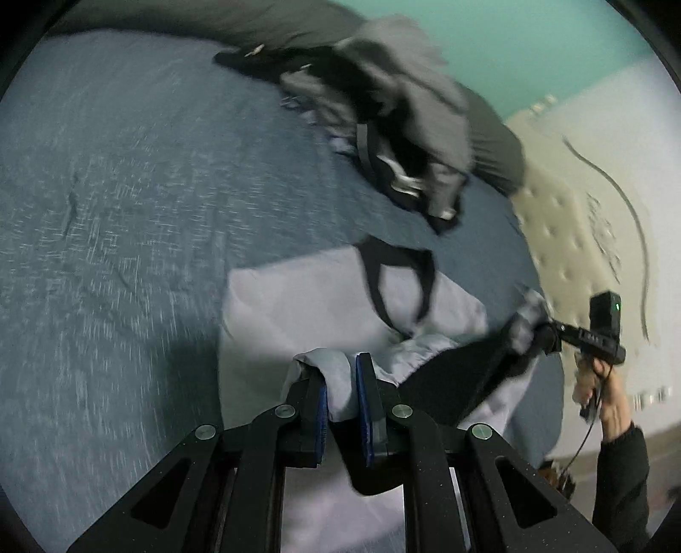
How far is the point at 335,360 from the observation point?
10.6 cm

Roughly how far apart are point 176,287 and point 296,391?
0.546 ft

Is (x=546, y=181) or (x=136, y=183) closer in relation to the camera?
(x=136, y=183)

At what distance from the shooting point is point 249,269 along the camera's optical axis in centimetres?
24.1

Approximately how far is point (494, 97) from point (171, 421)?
4.551 ft

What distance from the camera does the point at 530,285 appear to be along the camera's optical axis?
0.760 metres

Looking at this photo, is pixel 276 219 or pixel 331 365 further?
pixel 276 219

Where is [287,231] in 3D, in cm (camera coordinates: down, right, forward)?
(-6.5, -6.0, 28.6)

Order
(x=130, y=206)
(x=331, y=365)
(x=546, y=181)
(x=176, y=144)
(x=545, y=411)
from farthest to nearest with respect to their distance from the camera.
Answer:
(x=546, y=181) > (x=545, y=411) > (x=176, y=144) > (x=130, y=206) > (x=331, y=365)

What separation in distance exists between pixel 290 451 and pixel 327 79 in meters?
0.465

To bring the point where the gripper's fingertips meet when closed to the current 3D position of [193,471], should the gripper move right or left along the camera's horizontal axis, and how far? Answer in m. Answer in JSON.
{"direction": "left", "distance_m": 0.037}

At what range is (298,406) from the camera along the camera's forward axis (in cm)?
8.4

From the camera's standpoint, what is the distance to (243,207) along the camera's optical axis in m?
0.261

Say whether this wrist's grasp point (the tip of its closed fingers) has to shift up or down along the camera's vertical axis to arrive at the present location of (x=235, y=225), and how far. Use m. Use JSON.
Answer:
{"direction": "up", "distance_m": 0.101}

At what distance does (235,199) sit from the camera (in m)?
0.258

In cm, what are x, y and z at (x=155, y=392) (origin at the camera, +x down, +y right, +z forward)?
(8.1, -14.5, 15.7)

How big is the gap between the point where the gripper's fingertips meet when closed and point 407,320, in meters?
0.213

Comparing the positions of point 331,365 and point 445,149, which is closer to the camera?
point 331,365

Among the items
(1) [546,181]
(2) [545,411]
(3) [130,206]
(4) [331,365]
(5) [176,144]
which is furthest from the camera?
(1) [546,181]

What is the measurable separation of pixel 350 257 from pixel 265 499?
287mm

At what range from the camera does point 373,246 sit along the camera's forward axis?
1.129ft

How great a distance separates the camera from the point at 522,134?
83.7cm

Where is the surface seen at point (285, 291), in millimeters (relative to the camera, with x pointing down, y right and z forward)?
(2, -54, 254)

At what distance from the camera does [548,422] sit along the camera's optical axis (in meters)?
0.589

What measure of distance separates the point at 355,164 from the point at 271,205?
0.671 ft

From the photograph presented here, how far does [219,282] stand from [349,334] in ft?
0.460

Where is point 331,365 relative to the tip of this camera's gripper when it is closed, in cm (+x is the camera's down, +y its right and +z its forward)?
(-0.4, -0.4, -2.6)
